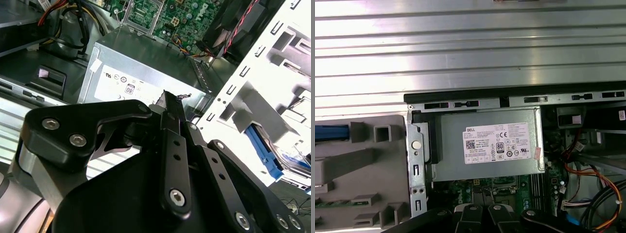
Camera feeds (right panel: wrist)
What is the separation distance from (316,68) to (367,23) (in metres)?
0.135

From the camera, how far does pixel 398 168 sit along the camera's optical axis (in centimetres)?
36.9

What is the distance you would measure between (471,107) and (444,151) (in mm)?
60

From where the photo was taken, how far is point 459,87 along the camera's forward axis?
0.383 meters

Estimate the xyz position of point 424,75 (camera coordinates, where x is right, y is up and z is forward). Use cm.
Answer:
(-9.1, 8.7, 38.2)

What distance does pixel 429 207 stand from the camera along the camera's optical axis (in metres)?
0.214

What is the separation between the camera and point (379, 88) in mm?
379

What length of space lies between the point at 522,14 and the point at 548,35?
69mm

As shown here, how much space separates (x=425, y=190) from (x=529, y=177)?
0.741 feet

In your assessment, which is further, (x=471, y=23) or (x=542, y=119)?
(x=471, y=23)

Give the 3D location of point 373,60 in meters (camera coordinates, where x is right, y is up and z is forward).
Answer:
(-0.193, 0.115, 0.380)

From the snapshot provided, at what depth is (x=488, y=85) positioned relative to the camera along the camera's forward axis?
15.12 inches

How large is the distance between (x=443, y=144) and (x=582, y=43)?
0.364m

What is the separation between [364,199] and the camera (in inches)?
13.49

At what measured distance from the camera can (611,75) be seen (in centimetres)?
39.0

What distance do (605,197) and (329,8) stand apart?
60.6cm

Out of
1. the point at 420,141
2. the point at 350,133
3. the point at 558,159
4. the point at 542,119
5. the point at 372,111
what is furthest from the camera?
the point at 372,111

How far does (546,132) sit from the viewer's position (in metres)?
0.374

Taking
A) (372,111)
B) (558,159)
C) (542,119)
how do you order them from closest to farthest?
(542,119) < (558,159) < (372,111)

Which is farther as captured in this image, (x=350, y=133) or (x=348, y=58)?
(x=348, y=58)

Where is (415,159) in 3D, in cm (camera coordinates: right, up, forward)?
(-5.9, -4.4, 20.5)

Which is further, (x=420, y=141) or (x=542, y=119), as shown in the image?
(x=542, y=119)

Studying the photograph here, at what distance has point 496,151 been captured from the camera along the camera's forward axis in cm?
22.3
